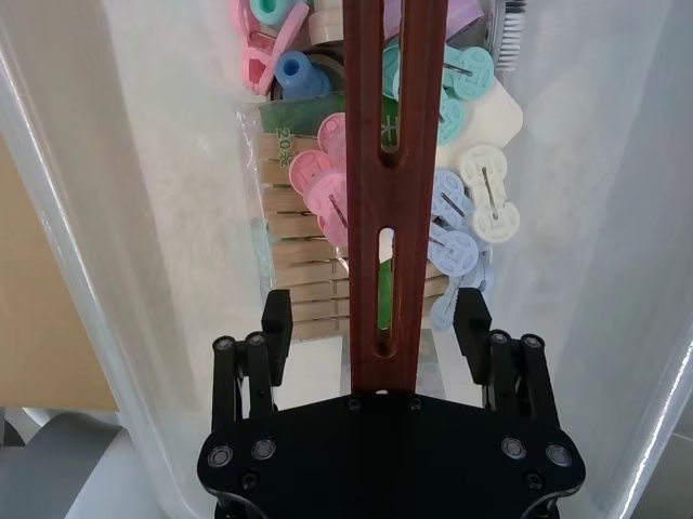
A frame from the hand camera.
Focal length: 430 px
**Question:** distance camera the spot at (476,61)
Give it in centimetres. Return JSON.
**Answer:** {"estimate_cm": 21.0}

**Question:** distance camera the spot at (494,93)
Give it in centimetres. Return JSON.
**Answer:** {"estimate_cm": 22.2}

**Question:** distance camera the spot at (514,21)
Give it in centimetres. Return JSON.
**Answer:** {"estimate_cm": 21.3}

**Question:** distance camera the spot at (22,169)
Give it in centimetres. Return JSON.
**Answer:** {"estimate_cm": 11.4}

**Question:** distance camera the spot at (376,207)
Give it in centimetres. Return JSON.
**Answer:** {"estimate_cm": 10.5}

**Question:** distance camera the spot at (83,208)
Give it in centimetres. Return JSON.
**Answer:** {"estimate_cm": 12.3}

